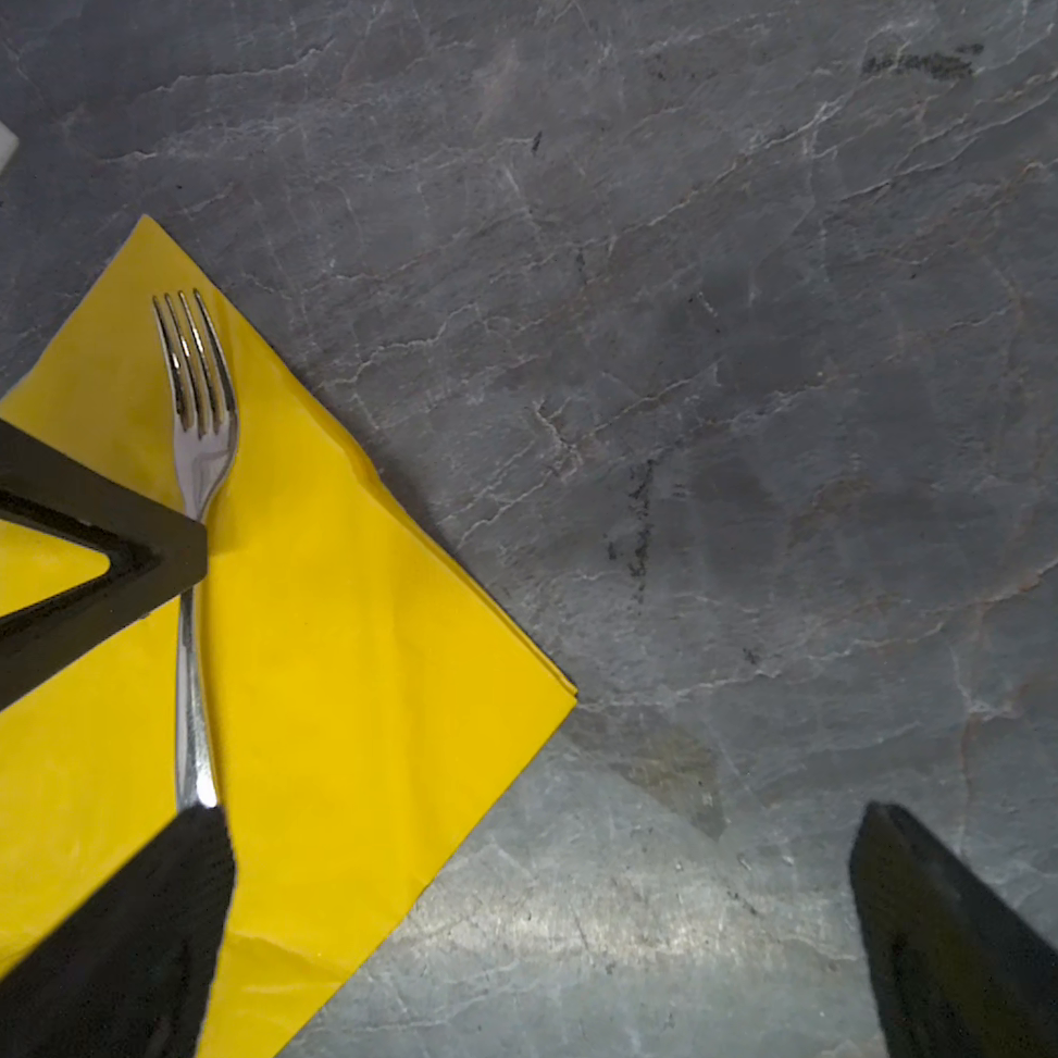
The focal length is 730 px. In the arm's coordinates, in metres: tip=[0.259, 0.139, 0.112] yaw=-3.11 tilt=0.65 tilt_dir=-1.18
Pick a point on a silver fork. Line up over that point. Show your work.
Silver fork: pixel (206, 400)
Where the gripper would land: (634, 687)
Error right in the image ≈ -0.130 m
Error up in the image ≈ 0.076 m
Image right, in the arm's axes = (cos(yaw), sin(yaw)) = (cos(-3.11), sin(-3.11)) = (-1.000, -0.032)
Image up, in the arm's axes = (-sin(yaw), cos(yaw)) = (0.032, -1.000)
Move = error right × image right + error up × image up = -0.130 × (-1.000, -0.032) + 0.076 × (0.032, -1.000) = (0.132, -0.072) m
Target = tip + move = (0.259, 0.139) + (0.132, -0.072) = (0.391, 0.067) m
Length of the move = √(0.132² + (-0.072)²) = 0.150 m
Lined up already (within 0.02 m)? 0.150 ≥ 0.02, so no
